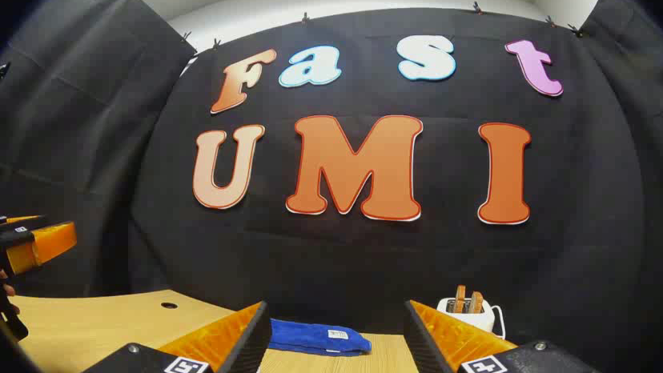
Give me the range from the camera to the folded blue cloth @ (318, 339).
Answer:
Maybe 20.3 inches.
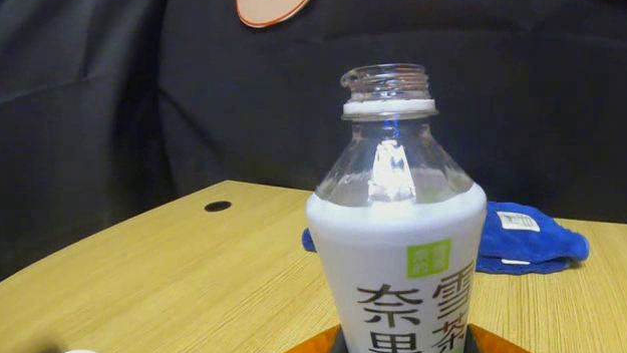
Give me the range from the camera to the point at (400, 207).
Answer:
Maybe 3.1 inches.
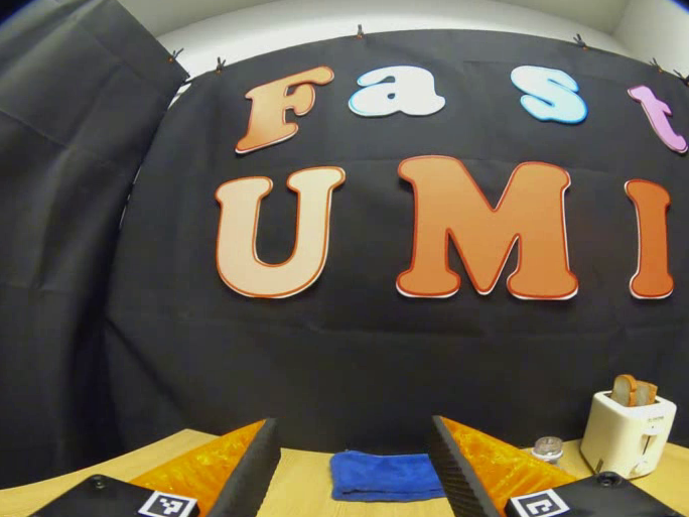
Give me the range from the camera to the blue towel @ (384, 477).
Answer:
Maybe 17.4 inches.
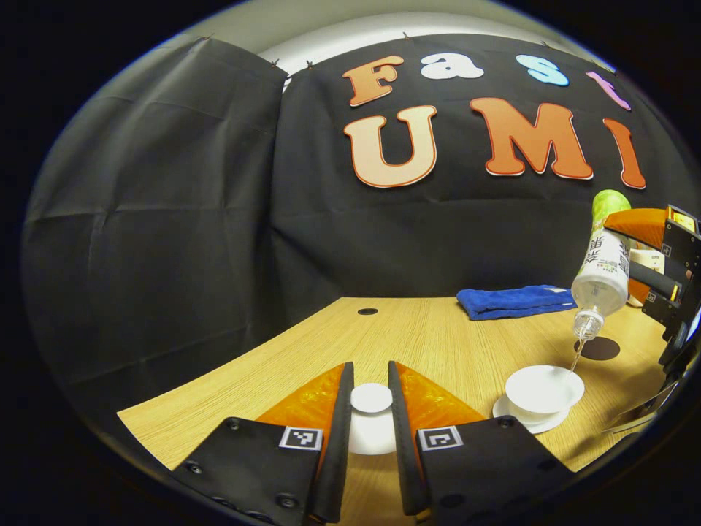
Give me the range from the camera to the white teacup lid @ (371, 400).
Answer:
Maybe 3.9 inches.
